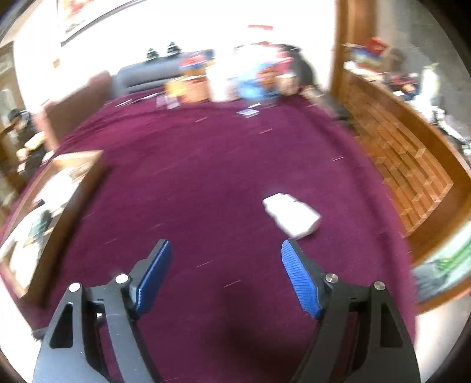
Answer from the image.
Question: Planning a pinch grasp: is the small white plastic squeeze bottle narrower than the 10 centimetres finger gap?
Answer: Yes.

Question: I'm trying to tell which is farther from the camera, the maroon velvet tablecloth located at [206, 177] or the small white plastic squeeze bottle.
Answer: The more distant is the maroon velvet tablecloth.

